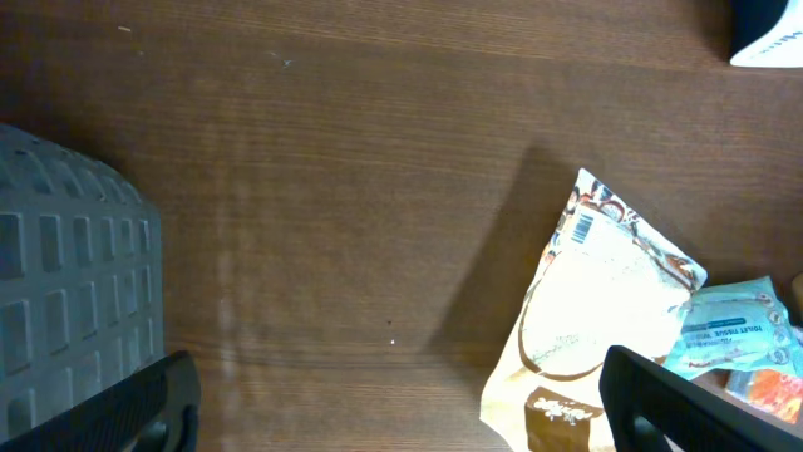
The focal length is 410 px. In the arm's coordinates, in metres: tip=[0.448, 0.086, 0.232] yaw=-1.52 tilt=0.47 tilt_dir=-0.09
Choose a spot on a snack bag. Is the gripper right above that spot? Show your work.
Snack bag: at (737, 338)
Where the gripper would land: (381, 269)
Offset right in the image ≈ 0.285 m
Offset up in the image ≈ -0.053 m
Image right, in the arm's axes = (cos(yaw), sin(yaw)) = (cos(-1.52), sin(-1.52)) = (0.051, -0.999)
Image up, in the arm's axes = (-sin(yaw), cos(yaw)) = (0.999, 0.051)
Move = offset right · image right + offset up · image up = 0.285 · (0.051, -0.999) + (-0.053) · (0.999, 0.051) = (-0.038, -0.287) m
New position = tip + move = (0.448, 0.086) + (-0.038, -0.287) = (0.410, -0.201) m
Distance to move = √((-0.038)² + (-0.287)²) = 0.290 m
Lined up (within 0.02 m)? 0.290 ≥ 0.02, so no
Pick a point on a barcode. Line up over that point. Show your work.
Barcode: at (586, 220)
Where the gripper would land: (381, 269)
Offset right in the image ≈ 0.161 m
Offset up in the image ≈ 0.041 m
Image right, in the arm's axes = (cos(yaw), sin(yaw)) = (cos(-1.52), sin(-1.52)) = (0.051, -0.999)
Image up, in the arm's axes = (-sin(yaw), cos(yaw)) = (0.999, 0.051)
Move = offset right · image right + offset up · image up = 0.161 · (0.051, -0.999) + 0.041 · (0.999, 0.051) = (0.049, -0.159) m
New position = tip + move = (0.448, 0.086) + (0.049, -0.159) = (0.497, -0.073) m
Distance to move = √(0.049² + (-0.159)²) = 0.166 m
Lined up to begin with (within 0.02 m)? 0.166 ≥ 0.02, so no
